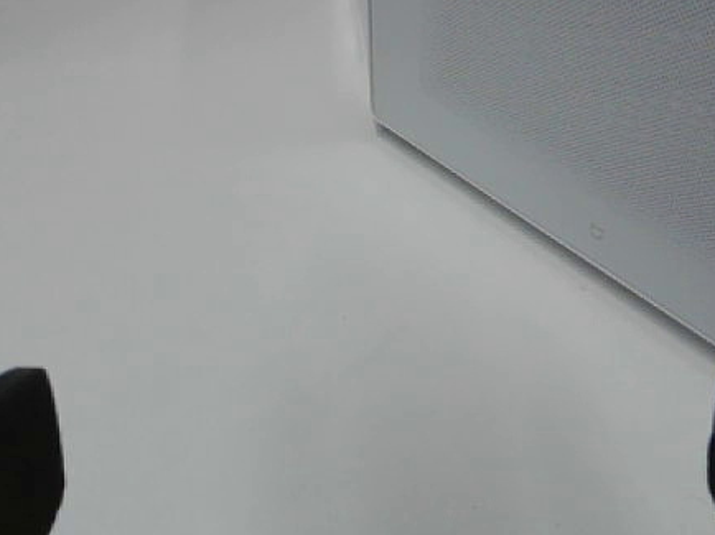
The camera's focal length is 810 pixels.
How far away does the point at [126, 504] sit from the point where this was shot?

38.5 centimetres

Along the camera's viewing axis, how much farther is the point at [392, 51] than the microwave door at [656, 99]?

12.4 centimetres

distance camera the point at [213, 163]

52.3 centimetres

Need depth of the point at [552, 33] from the camera.

36.9 centimetres

The point at [317, 274] — depth?

46.1 centimetres

Depth to the point at [328, 433], please.

39.9 centimetres

how far away is the point at [569, 386] from the camera in this shot

40.5 centimetres

